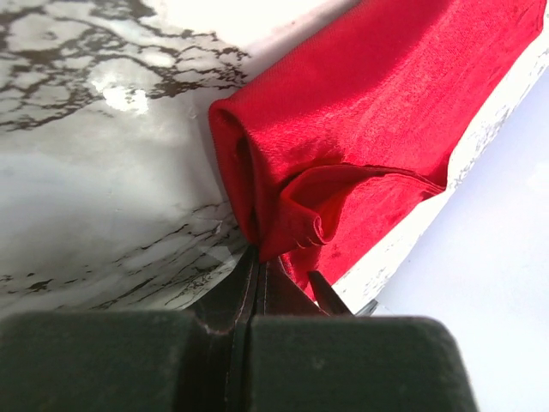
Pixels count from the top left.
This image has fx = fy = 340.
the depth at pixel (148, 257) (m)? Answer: Roughly 0.111 m.
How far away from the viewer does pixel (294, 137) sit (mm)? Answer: Roughly 107 mm from the viewpoint.
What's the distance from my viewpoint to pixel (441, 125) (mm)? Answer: Depth: 243 mm.
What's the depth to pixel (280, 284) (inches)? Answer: Estimated at 3.8 in.
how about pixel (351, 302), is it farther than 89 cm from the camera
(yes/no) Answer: No.
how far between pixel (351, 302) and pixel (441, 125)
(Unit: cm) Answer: It's about 31.8 cm.
